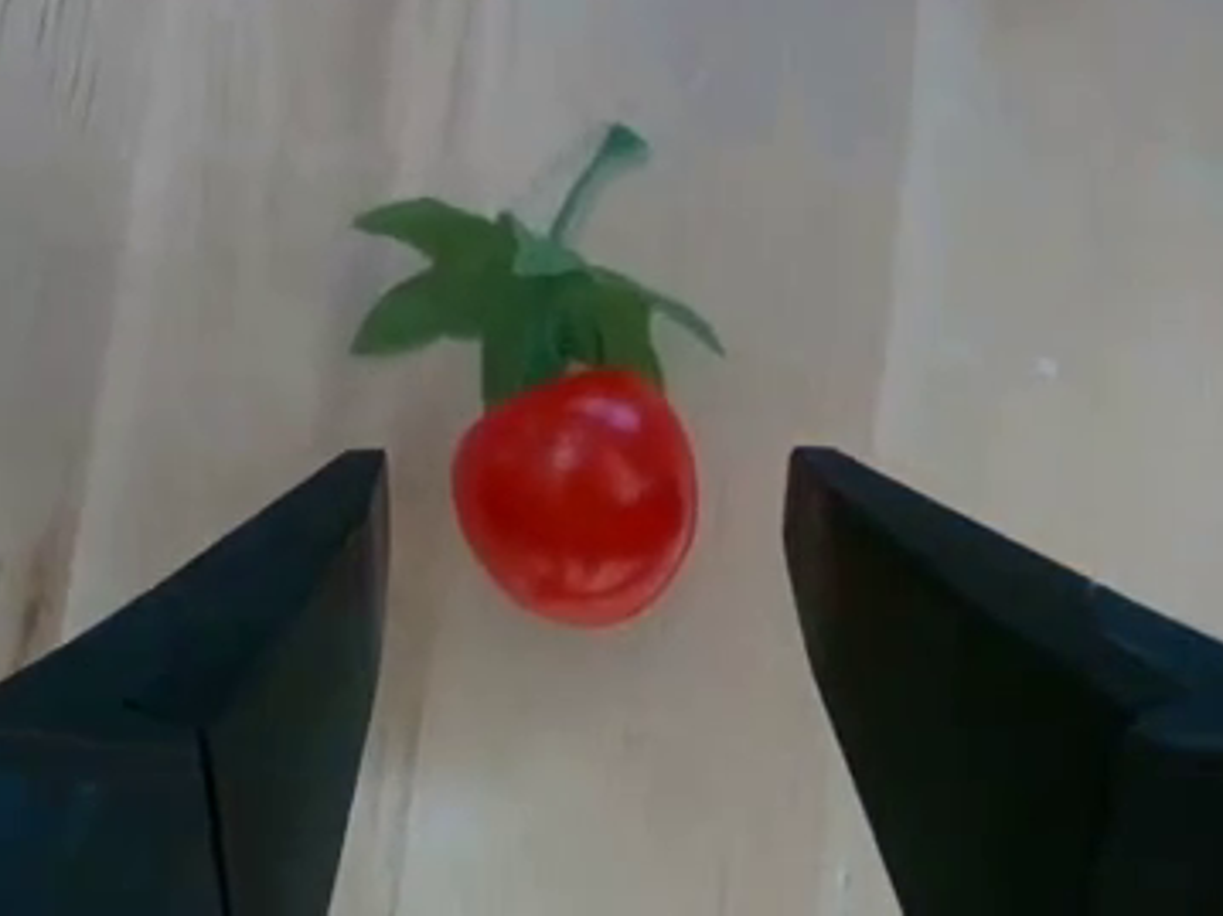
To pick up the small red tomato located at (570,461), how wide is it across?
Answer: About 0.024 m.
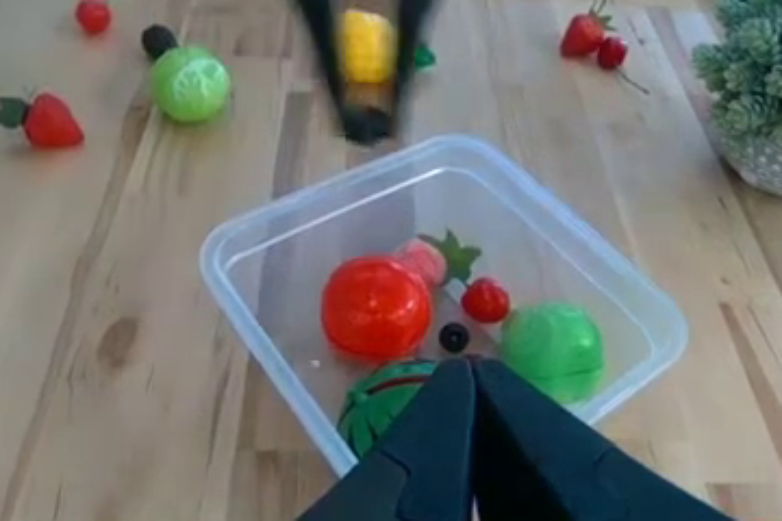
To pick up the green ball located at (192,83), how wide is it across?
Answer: About 0.049 m.
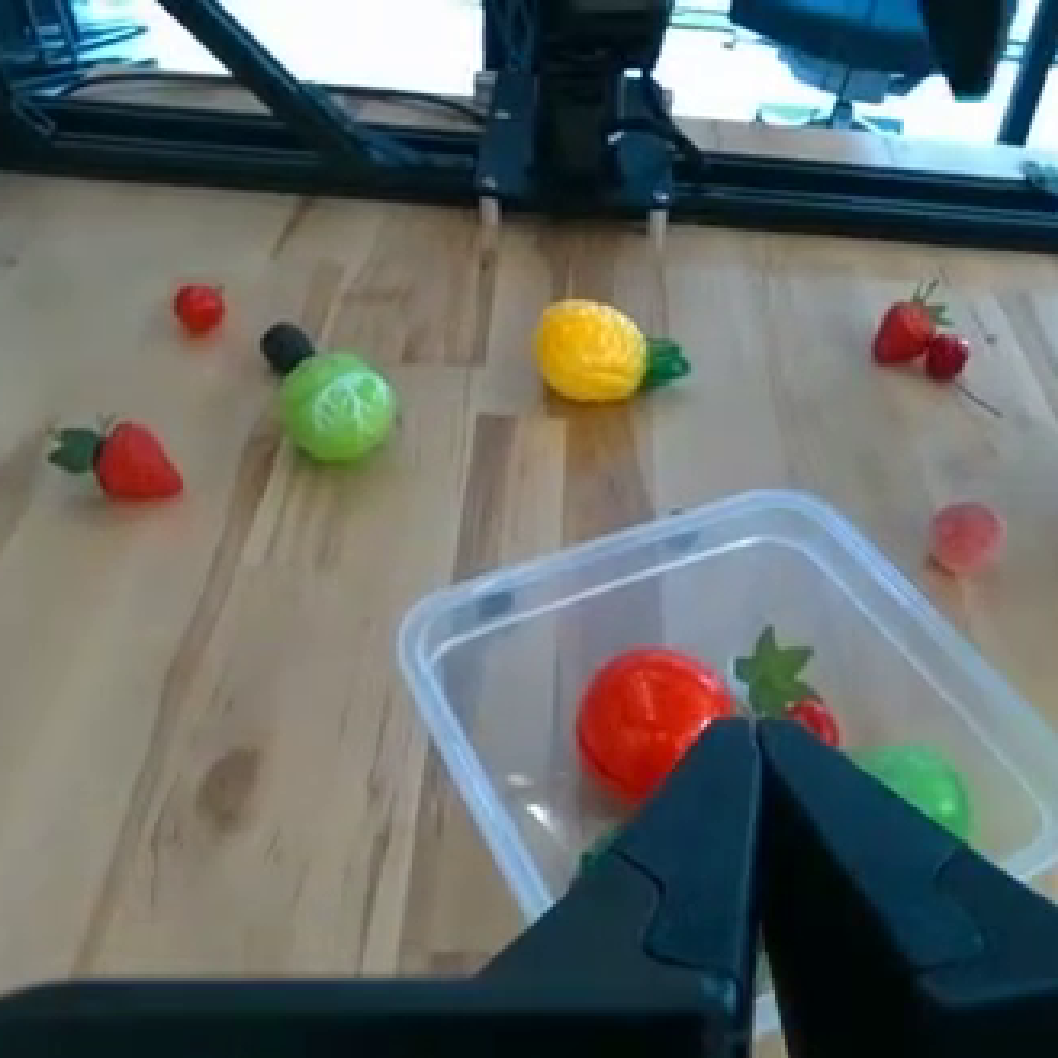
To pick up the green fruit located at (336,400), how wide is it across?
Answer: About 0.048 m.
